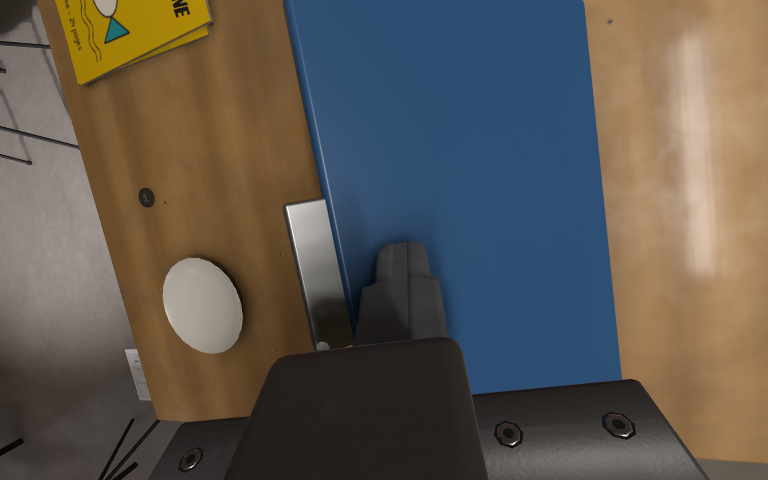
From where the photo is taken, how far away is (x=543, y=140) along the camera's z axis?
0.193m

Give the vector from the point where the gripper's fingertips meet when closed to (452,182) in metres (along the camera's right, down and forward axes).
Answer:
(0.024, -0.042, 0.016)

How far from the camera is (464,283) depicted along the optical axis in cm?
17.9

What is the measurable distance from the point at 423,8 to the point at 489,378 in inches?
7.42

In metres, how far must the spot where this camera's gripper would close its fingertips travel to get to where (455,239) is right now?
0.035

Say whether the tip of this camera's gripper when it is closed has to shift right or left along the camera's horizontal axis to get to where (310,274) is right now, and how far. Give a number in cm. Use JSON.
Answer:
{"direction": "left", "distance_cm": 4.2}

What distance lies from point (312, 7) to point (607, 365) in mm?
257

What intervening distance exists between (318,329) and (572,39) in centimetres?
20.8

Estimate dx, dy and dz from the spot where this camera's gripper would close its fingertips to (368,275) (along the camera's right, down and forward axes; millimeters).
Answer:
(-17, 3, 3)

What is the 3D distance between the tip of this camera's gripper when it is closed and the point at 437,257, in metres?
0.023

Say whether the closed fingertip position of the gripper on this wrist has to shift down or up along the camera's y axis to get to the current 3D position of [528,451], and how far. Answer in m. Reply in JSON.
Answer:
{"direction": "down", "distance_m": 0.022}

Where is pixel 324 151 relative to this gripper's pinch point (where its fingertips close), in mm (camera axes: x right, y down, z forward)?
(-35, -51, -8)

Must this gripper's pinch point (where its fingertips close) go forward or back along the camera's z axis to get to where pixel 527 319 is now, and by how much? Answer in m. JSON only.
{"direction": "forward", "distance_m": 0.038}

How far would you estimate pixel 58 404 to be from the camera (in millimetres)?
2189

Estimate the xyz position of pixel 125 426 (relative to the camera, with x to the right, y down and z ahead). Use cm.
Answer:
(-148.6, 107.2, 200.5)

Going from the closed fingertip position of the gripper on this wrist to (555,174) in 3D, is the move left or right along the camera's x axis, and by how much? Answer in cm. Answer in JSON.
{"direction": "right", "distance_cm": 8.7}

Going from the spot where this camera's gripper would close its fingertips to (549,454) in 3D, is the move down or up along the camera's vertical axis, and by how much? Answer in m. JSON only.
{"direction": "down", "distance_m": 0.022}

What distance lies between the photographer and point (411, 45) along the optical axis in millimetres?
161

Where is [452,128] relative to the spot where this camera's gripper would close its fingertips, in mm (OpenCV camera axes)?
(24, -68, 14)

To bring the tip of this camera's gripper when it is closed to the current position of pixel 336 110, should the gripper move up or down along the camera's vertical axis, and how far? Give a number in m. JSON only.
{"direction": "up", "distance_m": 0.069}
